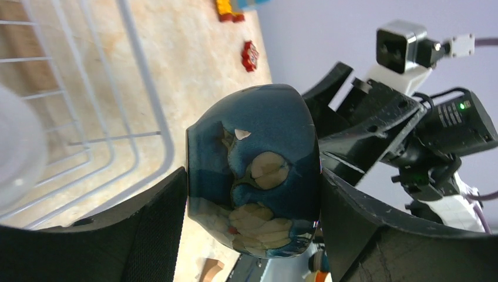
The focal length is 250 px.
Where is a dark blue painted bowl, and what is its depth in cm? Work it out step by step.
Pixel: (253, 155)
Opposite edges: (252, 87), (255, 255)
Size in pixels = sqrt((255 - 252)**2 + (255 - 87)**2) = 168 px
Real size ~ 9.6 cm
Distance = focal length * real size / size in pixels = 250 * 9.6 / 168 = 14.3 cm
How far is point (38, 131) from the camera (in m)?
0.18
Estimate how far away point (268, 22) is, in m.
0.78
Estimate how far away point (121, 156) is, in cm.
31.6
